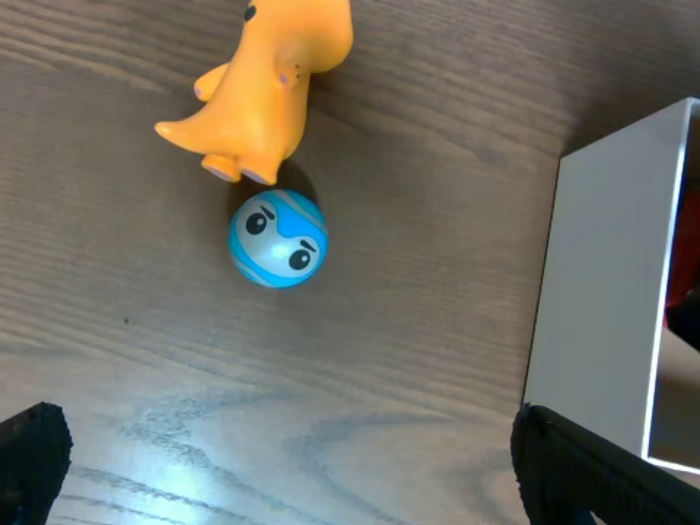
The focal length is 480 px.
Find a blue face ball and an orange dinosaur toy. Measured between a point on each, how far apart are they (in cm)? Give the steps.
Blue face ball: pixel (276, 225), depth ≈ 25.7 cm
Orange dinosaur toy: pixel (244, 130), depth ≈ 26.5 cm
Offset in the image plane ≈ 5.7 cm
Depth offset = 26.5 − 25.7 = 0.8 cm
Straight-line distance = √(offset in the image plane² + depth offset²) = √(5.7² + 0.8²) = 5.8 cm
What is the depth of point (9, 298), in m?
0.300
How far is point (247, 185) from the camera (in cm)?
32.0
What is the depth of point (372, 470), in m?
0.309
